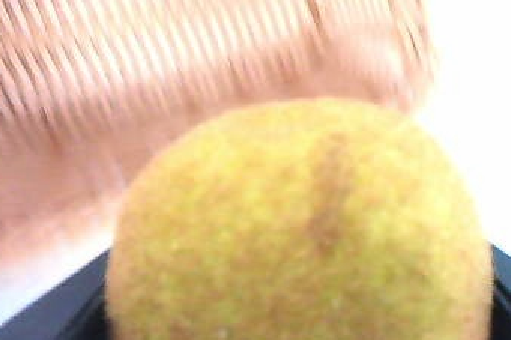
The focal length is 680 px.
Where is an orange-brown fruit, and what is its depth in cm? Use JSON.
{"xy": [299, 277], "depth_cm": 8.0}
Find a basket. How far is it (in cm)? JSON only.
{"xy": [108, 8], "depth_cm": 26.2}
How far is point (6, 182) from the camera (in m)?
0.233
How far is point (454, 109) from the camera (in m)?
0.308
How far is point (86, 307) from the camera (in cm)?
9.4
